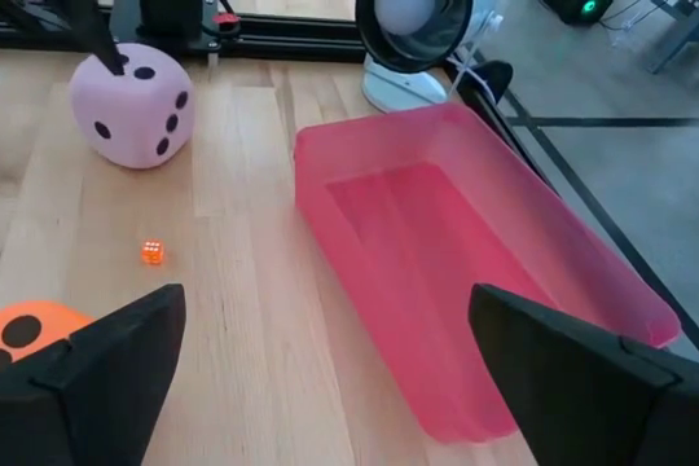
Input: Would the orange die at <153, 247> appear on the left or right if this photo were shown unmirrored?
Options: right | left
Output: left
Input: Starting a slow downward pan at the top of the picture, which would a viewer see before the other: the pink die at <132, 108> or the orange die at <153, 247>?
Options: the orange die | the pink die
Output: the pink die
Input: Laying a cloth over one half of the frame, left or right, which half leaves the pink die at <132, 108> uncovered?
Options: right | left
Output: right
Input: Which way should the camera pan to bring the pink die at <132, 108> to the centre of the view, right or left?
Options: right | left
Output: left
